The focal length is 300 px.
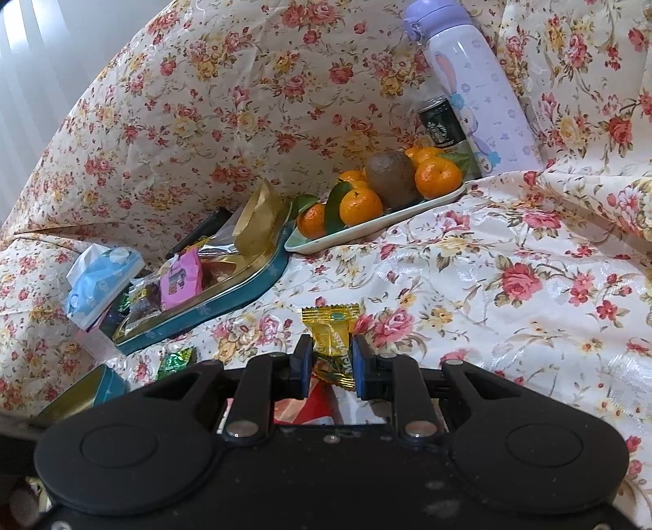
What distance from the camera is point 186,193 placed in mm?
405

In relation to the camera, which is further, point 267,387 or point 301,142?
point 301,142

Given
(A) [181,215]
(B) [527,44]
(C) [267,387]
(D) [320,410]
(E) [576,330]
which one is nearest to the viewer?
(C) [267,387]

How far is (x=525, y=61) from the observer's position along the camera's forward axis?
0.626 ft

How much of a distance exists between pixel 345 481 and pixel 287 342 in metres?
0.175

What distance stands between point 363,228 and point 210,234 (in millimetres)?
262

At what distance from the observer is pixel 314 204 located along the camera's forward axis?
0.305 m

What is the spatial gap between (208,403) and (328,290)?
16.9 cm

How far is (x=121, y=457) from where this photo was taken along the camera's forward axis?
0.038 meters

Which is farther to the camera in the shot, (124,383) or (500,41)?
(124,383)

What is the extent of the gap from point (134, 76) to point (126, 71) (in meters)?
0.025

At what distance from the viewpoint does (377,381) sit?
3.57 inches

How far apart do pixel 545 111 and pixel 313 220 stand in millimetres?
251

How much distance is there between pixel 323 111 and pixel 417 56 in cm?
12.9

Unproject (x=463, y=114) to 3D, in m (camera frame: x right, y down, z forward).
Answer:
(0.115, -0.136, 0.229)

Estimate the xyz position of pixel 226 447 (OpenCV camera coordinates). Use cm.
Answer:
(-2.1, 3.6, 5.0)

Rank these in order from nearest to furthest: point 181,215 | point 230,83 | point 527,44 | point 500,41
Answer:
point 527,44 < point 500,41 < point 230,83 < point 181,215

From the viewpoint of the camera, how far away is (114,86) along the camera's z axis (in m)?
0.292

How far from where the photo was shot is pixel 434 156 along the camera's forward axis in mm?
257

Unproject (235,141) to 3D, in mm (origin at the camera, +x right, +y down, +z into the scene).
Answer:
(-128, -163, 356)

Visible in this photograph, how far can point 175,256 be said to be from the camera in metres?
0.406

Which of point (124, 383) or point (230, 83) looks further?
point (230, 83)

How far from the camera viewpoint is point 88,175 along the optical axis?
0.355 m
